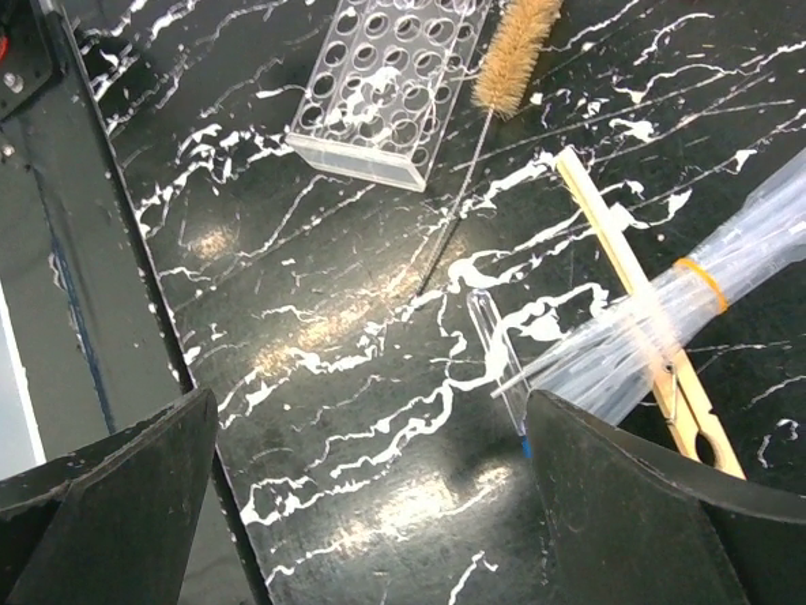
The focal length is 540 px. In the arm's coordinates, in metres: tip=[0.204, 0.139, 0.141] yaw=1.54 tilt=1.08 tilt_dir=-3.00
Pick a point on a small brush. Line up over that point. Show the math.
Small brush: at (528, 19)
Going straight down, the gripper lands at: (455, 414)
Error right in the image ≈ 0.050 m
Error up in the image ≈ 0.200 m
Image right, in the arm's axes = (cos(yaw), sin(yaw)) = (cos(1.54), sin(1.54)) = (0.031, 1.000)
Image up, in the arm's axes = (-sin(yaw), cos(yaw)) = (-1.000, 0.031)
Move = error right × image right + error up × image up = 0.050 × (0.031, 1.000) + 0.200 × (-1.000, 0.031) = (-0.198, 0.056) m
New position = tip + move = (0.204, 0.139) + (-0.198, 0.056) = (0.006, 0.195) m
Length of the move = √((-0.198)² + 0.056²) = 0.206 m
Already lined up (within 0.02 m)? 0.206 ≥ 0.02, so no
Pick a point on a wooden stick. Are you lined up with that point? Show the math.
Wooden stick: at (686, 408)
Going straight down, the gripper lands at: (455, 414)
Error right in the image ≈ 0.103 m
Error up in the image ≈ 0.000 m
Image right, in the arm's axes = (cos(yaw), sin(yaw)) = (cos(1.54), sin(1.54)) = (0.031, 1.000)
Image up, in the arm's axes = (-sin(yaw), cos(yaw)) = (-1.000, 0.031)
Move = error right × image right + error up × image up = 0.103 × (0.031, 1.000) + 0.000 × (-1.000, 0.031) = (0.003, 0.103) m
New position = tip + move = (0.204, 0.139) + (0.003, 0.103) = (0.207, 0.242) m
Length of the move = √(0.003² + 0.103²) = 0.103 m
Lined up (within 0.02 m)? 0.103 ≥ 0.02, so no
